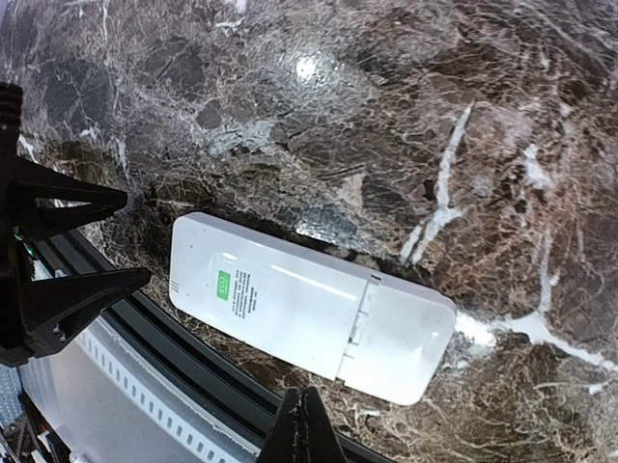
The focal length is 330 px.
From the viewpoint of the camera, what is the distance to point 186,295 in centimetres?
16.7

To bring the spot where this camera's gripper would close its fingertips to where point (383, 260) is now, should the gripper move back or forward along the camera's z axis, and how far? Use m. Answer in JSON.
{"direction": "forward", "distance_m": 0.048}

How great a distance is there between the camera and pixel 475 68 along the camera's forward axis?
4.32 inches

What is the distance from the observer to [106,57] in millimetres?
189

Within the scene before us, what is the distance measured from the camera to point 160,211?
18.8 centimetres

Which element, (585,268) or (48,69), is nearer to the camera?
(585,268)

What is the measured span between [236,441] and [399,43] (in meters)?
0.25

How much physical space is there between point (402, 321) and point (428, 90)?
0.311ft

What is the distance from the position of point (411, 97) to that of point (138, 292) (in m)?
0.21

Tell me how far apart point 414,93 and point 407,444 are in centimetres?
17.9

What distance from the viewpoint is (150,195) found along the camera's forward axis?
190 millimetres

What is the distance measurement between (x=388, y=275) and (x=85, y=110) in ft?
0.80

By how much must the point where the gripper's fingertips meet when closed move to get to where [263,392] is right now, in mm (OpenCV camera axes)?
(-23, 45, 90)

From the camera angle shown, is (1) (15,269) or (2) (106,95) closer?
(1) (15,269)

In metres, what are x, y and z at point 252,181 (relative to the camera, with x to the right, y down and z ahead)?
(-0.023, -0.025, 0.159)

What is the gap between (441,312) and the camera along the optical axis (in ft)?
0.39

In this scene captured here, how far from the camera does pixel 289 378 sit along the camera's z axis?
174 mm

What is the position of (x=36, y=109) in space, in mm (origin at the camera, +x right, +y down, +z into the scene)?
(-267, -124, 244)

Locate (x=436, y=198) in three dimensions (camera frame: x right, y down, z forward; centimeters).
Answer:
(5.6, -1.4, 12.7)

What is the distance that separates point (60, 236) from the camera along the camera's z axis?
0.25m

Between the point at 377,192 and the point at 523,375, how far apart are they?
0.372 feet

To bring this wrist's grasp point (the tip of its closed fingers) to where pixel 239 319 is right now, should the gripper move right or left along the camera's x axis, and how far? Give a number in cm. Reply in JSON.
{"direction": "left", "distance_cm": 3.0}

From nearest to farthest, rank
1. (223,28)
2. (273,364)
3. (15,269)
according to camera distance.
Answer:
(15,269)
(223,28)
(273,364)

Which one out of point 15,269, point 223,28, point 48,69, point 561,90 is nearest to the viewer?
point 561,90

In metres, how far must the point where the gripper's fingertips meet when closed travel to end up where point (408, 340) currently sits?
0.06

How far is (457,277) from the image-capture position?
0.13m
